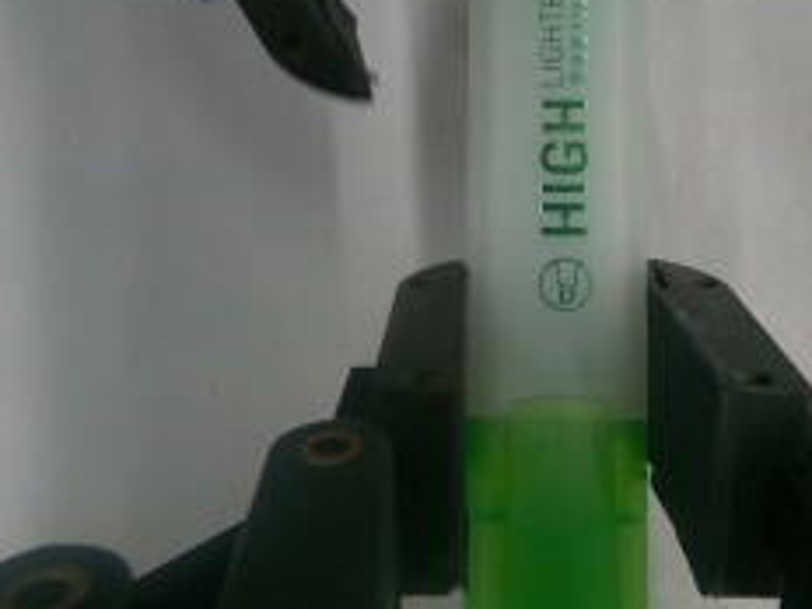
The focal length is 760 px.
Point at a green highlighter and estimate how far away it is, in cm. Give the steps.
Location: (558, 124)
Edge pixels: (474, 283), (642, 283)
Size in pixels = 642 − 474 = 168 px
Physical size ≈ 1.9 cm
Distance = focal length × physical size ÷ size in pixels = 760 × 1.9 ÷ 168 = 8.6 cm
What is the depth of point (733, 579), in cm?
7.3
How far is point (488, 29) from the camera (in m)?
0.090
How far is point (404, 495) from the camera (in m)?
0.073
